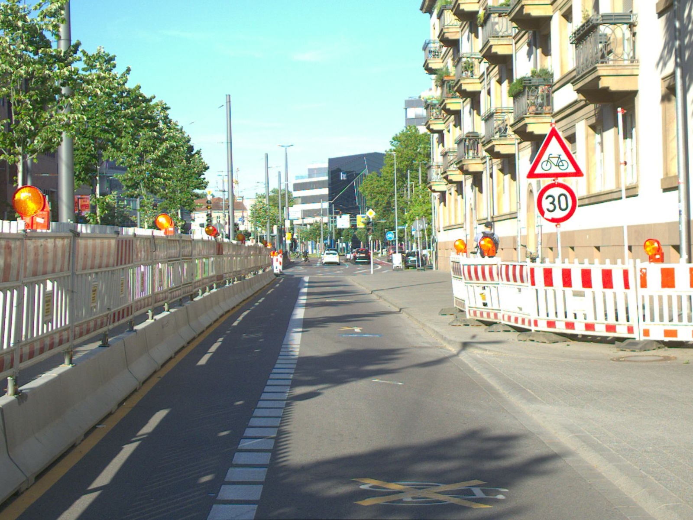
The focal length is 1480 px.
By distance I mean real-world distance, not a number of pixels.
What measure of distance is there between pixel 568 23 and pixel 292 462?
30.9m

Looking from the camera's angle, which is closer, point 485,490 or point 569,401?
point 485,490

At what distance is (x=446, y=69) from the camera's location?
79.9 meters

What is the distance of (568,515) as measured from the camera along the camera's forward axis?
854 cm

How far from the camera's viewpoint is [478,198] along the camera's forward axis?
217 feet

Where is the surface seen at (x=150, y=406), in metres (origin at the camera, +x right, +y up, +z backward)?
(-1.83, -1.36, -13.80)

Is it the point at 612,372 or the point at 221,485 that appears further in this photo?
the point at 612,372

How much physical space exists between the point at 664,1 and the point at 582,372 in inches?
518

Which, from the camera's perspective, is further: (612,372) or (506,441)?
(612,372)

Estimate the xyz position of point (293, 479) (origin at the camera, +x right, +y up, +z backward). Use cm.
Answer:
(-34, -142, -972)

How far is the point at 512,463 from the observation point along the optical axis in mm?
10412

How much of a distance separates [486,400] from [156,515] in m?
6.66

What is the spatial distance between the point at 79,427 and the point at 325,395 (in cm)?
429

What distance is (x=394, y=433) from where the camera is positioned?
12.0 metres

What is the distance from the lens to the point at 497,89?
189 ft

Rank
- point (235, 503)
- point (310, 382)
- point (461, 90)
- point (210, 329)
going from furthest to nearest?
point (461, 90)
point (210, 329)
point (310, 382)
point (235, 503)

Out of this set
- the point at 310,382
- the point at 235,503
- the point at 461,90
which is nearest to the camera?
the point at 235,503

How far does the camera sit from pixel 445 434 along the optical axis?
11.9 metres

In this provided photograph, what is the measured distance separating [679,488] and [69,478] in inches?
153

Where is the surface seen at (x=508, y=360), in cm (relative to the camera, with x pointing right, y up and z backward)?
(202, -125, -1861)

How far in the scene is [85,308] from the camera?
11.9 meters

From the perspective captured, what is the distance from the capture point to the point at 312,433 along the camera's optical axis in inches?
474

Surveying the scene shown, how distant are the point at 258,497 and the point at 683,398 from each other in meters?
5.99
